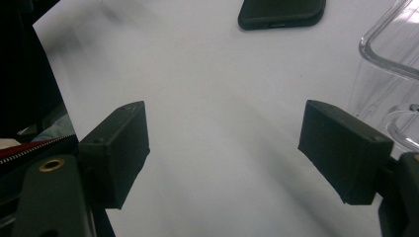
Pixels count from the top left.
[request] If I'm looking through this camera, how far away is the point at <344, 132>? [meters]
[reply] roughly 0.076 meters
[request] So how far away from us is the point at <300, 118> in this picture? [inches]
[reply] roughly 6.0 inches
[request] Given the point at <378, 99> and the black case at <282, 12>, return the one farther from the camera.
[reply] the black case at <282, 12>
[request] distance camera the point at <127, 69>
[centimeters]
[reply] roughly 25.7 centimeters
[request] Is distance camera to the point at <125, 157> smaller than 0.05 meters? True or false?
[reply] false
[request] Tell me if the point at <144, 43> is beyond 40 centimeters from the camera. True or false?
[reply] false
